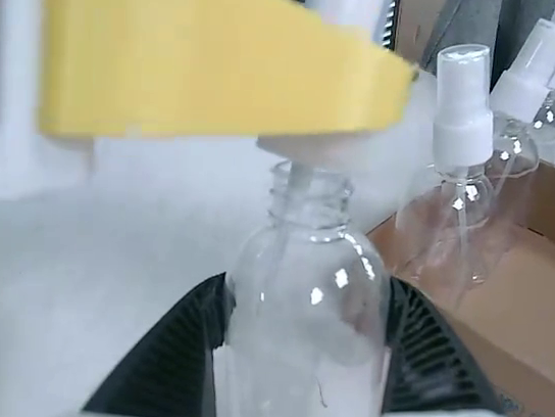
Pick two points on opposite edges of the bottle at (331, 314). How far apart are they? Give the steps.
Physical size ≈ 4.1 cm
Edge pixels: (232, 313), (386, 316)
Size in the image = √((386 − 232)² + (316 − 313)²) = 154 px
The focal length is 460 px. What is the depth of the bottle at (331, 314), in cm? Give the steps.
Depth = focal length × physical size / size in the image = 460 × 4.1 / 154 = 12.2 cm
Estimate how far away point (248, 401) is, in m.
0.127
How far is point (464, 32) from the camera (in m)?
0.467
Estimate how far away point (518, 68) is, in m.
0.200
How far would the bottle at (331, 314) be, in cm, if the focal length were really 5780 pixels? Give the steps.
Depth = focal length × physical size / size in the image = 5780 × 4.1 / 154 = 153.9 cm
